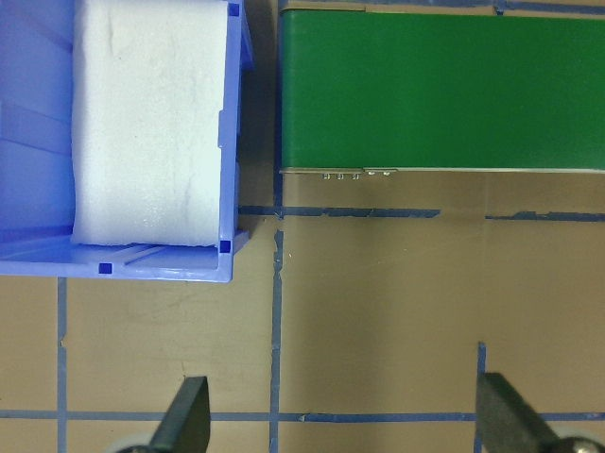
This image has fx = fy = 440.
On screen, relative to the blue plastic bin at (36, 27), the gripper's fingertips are lower.
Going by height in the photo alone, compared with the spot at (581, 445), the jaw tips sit higher.
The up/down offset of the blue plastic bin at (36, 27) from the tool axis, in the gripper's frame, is 20.9 centimeters up.
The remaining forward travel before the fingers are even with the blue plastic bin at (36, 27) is 25.2 centimeters.
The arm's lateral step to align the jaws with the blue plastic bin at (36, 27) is 25.4 centimeters to the left.
